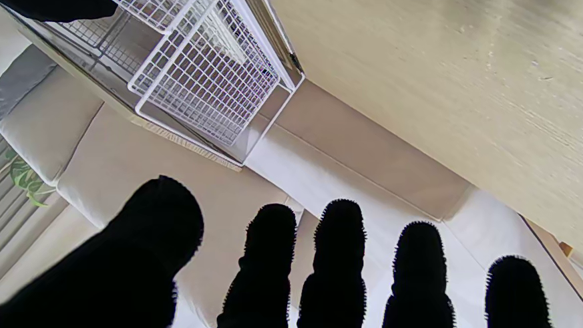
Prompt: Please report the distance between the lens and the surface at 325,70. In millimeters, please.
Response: It's about 409 millimeters away.

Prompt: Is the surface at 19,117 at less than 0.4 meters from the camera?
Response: No.

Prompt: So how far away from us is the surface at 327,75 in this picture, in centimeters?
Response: 41.8 centimeters.

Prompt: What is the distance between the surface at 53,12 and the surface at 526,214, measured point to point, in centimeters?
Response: roughly 52.3 centimeters

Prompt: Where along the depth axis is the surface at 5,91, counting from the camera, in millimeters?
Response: Approximately 683 millimeters.

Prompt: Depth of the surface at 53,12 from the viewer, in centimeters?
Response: Around 37.0 centimeters.

